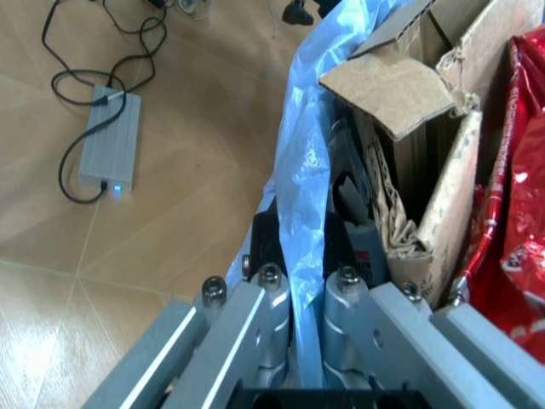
<question>I want the one farther from the camera, the spot at (235, 155) or the spot at (121, 294).</question>
<answer>The spot at (235, 155)</answer>
<question>What's the as-the-crow-flies distance from the spot at (267, 107) to the spot at (47, 190)?</question>
<answer>31.1 inches</answer>
<question>quick q: the spot at (232, 238) under 80 inches from the cam?</question>
<answer>Yes</answer>
